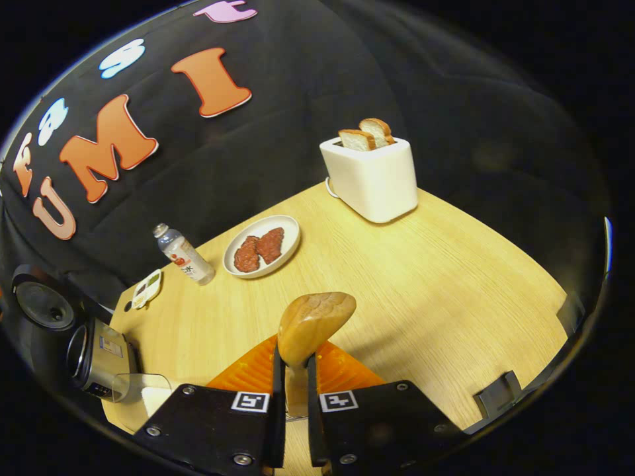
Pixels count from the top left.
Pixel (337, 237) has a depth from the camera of 17.2 in.
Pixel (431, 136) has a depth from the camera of 23.0 in.
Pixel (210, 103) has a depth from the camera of 17.1 in.
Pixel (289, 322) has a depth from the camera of 3.8 in.
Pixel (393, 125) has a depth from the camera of 25.0 in.
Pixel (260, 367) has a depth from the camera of 3.5 in.
